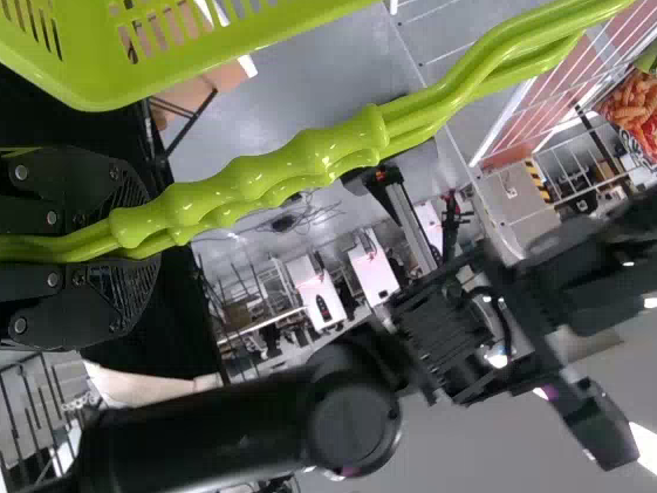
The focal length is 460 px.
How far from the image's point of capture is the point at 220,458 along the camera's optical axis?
318mm

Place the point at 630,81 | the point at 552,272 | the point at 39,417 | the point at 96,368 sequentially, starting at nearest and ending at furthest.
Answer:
the point at 552,272 → the point at 630,81 → the point at 96,368 → the point at 39,417

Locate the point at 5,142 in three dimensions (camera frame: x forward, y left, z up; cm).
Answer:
(104.6, 75.8, 24.5)

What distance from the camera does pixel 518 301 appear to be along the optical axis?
303mm

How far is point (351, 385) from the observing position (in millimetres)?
326

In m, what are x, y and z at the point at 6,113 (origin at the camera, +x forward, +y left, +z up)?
(1.042, 0.752, 0.313)

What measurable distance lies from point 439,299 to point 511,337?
0.054 meters

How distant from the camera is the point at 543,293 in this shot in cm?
29.0

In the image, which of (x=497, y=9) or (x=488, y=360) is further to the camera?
(x=497, y=9)

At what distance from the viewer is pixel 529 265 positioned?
29.6 cm

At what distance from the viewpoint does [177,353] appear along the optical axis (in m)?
1.087

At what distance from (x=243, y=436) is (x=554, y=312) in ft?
0.733

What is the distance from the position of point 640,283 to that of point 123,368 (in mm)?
1003

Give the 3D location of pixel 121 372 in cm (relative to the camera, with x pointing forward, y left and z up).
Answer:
(99.6, 45.7, -28.0)

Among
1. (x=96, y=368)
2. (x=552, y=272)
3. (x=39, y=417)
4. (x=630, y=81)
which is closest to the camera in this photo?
(x=552, y=272)

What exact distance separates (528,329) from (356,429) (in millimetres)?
135

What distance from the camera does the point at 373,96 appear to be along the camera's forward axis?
2.725 m

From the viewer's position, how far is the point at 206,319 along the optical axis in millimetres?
1162

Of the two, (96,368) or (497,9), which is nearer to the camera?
(497,9)

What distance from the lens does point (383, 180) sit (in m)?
2.707

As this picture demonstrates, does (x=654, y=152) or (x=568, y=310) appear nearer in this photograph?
(x=568, y=310)

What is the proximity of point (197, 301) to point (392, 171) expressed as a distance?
1796mm
